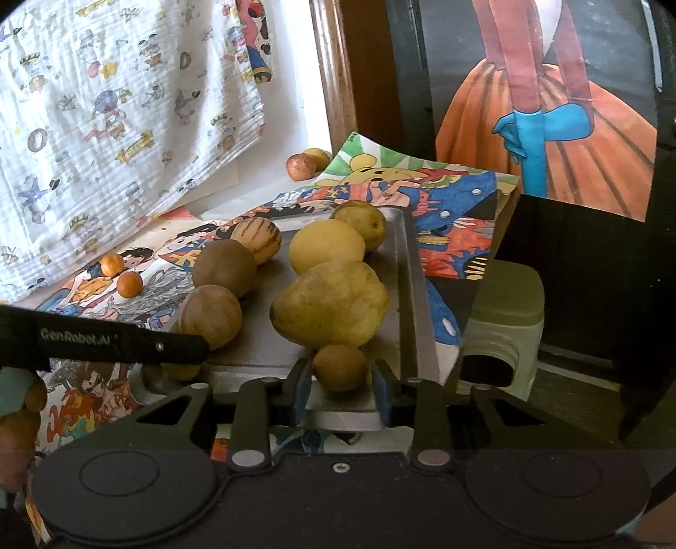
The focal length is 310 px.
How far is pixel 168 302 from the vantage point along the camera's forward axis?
28.2 centimetres

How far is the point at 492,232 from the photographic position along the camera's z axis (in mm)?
296

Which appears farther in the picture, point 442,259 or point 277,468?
point 442,259

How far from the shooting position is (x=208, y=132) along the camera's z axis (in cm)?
47.9

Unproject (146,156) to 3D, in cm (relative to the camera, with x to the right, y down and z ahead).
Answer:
(-30.7, -21.4, 39.9)

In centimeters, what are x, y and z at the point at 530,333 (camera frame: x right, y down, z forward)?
(41.0, 9.2, 59.1)

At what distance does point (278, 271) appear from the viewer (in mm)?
305

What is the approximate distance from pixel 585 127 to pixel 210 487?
2.767 feet

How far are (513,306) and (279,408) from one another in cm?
64.8

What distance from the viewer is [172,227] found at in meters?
0.484

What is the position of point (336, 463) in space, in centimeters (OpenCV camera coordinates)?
(-0.1, 3.4, 5.5)

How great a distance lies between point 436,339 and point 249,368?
0.405ft

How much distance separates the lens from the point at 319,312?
0.175m

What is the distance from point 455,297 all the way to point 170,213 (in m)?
0.488

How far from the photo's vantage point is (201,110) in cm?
46.0

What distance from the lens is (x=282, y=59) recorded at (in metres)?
0.571

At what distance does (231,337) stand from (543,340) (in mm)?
972

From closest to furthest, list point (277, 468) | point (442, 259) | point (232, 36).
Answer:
point (277, 468) → point (442, 259) → point (232, 36)

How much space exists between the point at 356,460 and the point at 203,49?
0.650 m

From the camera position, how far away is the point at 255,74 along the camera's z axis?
534 mm

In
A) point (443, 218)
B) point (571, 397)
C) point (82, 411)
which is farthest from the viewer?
point (571, 397)

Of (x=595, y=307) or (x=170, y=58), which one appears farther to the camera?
(x=595, y=307)
